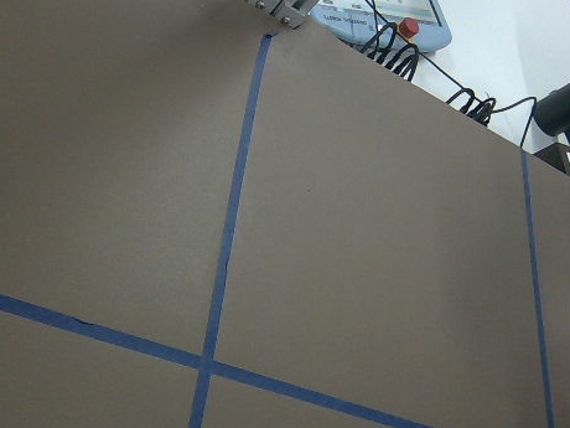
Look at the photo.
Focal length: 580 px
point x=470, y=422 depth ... 55.0 centimeters
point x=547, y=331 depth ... 66.8 centimeters
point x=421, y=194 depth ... 63.8 centimeters
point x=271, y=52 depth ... 59.0 centimeters
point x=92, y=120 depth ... 44.5 centimeters
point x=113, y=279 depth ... 40.7 centimeters
